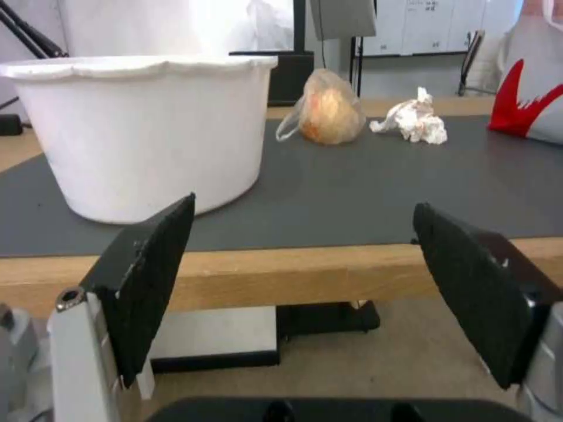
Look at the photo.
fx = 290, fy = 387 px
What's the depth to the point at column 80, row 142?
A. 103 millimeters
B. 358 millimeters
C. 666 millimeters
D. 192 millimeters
D
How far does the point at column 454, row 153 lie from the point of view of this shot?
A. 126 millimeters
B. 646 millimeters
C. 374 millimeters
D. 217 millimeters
C
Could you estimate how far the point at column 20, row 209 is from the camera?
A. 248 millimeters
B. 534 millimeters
A
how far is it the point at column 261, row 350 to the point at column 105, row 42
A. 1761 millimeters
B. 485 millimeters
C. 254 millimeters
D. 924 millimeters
D
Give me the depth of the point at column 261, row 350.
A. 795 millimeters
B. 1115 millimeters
B
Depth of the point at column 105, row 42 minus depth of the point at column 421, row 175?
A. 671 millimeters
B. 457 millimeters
B
